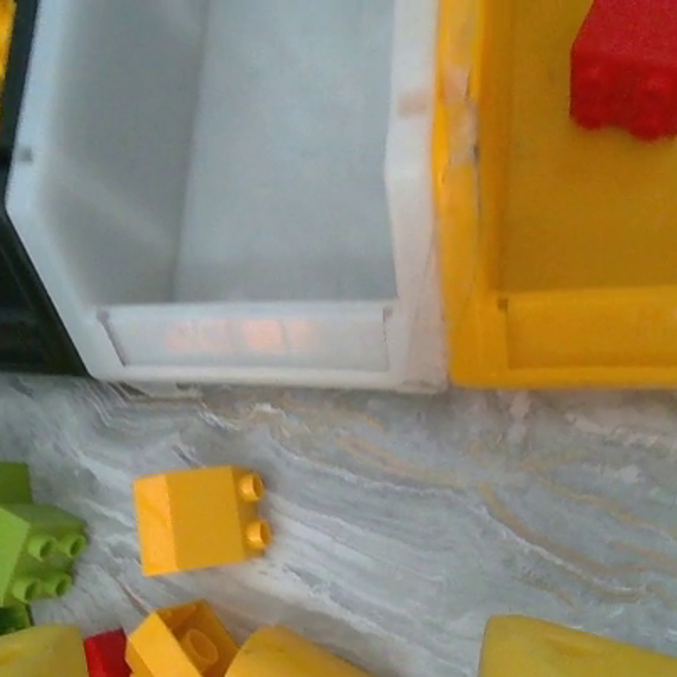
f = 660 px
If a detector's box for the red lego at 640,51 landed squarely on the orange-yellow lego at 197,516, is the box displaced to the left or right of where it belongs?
Left
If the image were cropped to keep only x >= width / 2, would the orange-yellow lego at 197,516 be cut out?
Yes
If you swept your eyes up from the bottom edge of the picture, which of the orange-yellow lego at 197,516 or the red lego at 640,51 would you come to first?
The orange-yellow lego
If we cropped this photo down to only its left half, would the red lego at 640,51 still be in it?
No
